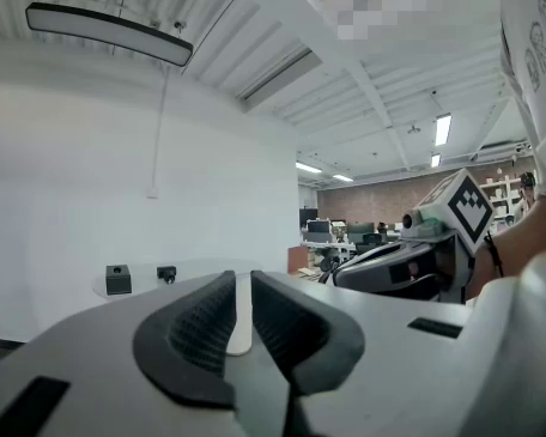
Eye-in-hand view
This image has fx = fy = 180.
### What distance separates the spot at pixel (x=226, y=146) from the camera, in metres? Just the number.
1.69

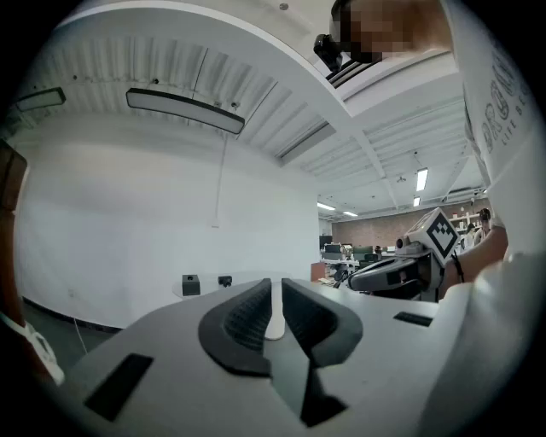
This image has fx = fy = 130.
### What distance separates the spot at pixel (x=261, y=241) from the camera, in metres? Just the number.
1.67

